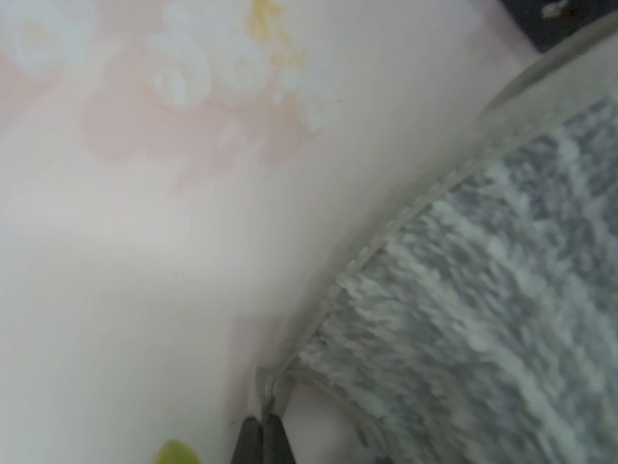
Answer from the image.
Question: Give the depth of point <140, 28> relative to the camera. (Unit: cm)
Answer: 8.0 cm

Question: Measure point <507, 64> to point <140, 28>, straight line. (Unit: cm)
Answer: 11.6 cm

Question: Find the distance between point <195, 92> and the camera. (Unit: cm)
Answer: 8.6 cm

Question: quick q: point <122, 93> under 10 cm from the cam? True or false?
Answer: true

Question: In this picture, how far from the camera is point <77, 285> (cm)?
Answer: 7.8 cm

